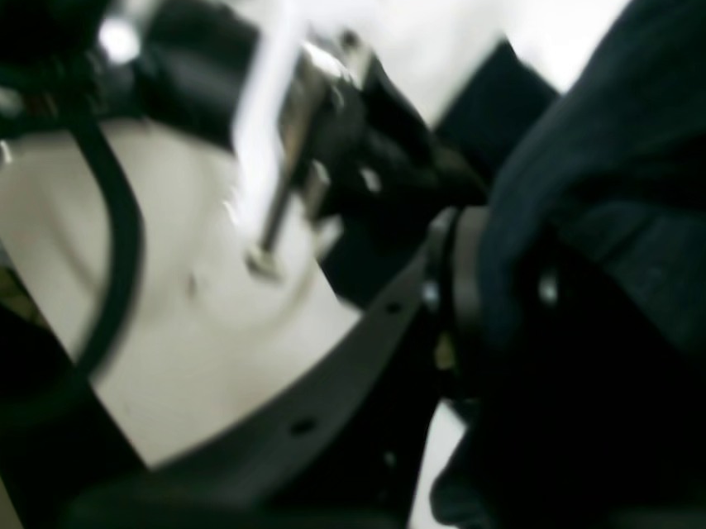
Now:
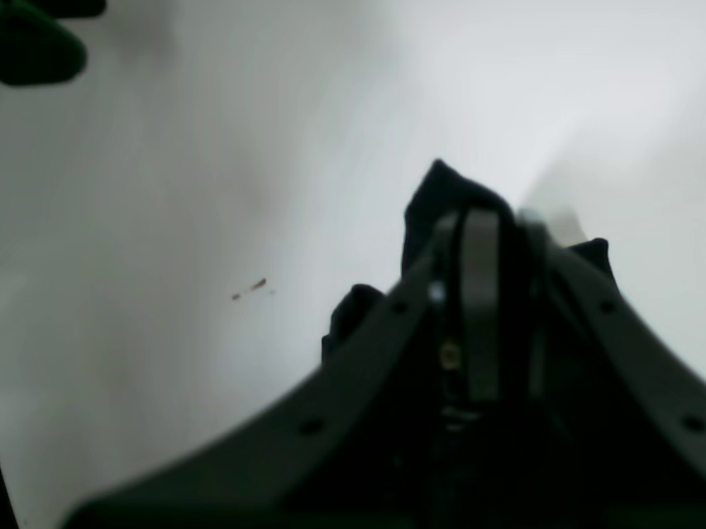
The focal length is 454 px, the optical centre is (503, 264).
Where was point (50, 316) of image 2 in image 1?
[82, 216]
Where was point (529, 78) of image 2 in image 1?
out of view
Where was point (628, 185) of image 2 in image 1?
out of view
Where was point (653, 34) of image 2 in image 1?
out of view
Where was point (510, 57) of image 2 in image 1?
out of view
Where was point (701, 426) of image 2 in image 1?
on the gripper
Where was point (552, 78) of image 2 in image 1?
out of view
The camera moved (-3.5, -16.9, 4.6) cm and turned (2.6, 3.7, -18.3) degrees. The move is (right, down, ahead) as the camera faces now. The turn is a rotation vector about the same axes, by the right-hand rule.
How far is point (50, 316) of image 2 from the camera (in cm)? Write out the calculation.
Match in image 1: (82, 216)
Lens distortion: too large to triangulate
Depth ~ 30.3 cm
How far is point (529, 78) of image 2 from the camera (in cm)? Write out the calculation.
Match in image 1: out of view, so can't triangulate
Depth ~ 34.1 cm
